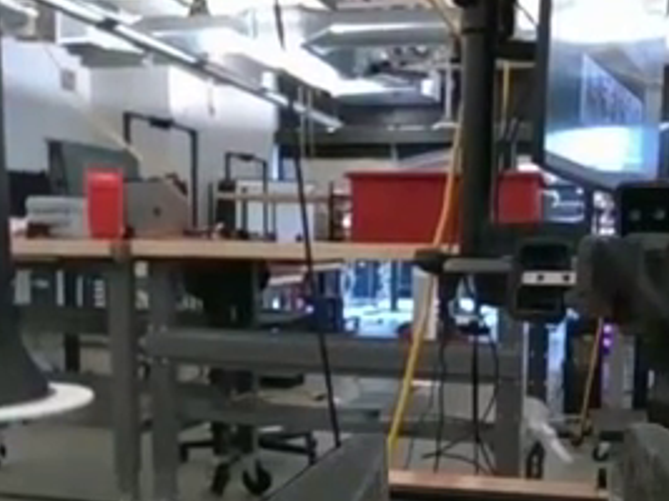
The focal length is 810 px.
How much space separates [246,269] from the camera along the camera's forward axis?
279.4cm

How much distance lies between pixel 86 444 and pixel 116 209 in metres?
1.631

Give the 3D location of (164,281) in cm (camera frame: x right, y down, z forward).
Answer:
(-53.6, 10.7, 268.9)

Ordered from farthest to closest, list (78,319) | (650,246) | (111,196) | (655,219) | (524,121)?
(78,319), (111,196), (524,121), (655,219), (650,246)

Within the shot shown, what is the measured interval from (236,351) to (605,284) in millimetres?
2065

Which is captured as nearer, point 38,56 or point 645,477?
point 645,477

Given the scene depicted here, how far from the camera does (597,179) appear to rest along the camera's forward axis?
3.984ft

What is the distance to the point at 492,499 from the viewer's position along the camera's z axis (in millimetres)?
757

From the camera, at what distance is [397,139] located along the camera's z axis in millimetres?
5611

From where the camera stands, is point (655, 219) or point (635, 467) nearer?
point (635, 467)

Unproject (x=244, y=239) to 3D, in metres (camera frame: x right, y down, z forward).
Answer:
(-0.263, -0.028, 2.515)

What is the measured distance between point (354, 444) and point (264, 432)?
3.465 meters

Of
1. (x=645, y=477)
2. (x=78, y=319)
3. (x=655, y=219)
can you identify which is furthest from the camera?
(x=78, y=319)

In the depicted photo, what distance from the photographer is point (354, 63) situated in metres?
5.741

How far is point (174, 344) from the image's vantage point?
2.615 meters

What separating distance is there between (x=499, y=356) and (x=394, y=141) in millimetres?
3590

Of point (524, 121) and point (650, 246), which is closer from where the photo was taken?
point (650, 246)

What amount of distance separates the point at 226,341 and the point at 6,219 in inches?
31.97

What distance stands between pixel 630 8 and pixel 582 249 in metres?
0.956

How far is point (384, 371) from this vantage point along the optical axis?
2.244 m

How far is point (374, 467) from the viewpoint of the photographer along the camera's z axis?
91 mm

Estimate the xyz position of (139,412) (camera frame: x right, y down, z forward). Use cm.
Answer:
(-63.9, 54.1, 274.6)

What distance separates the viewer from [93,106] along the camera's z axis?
5.870 meters
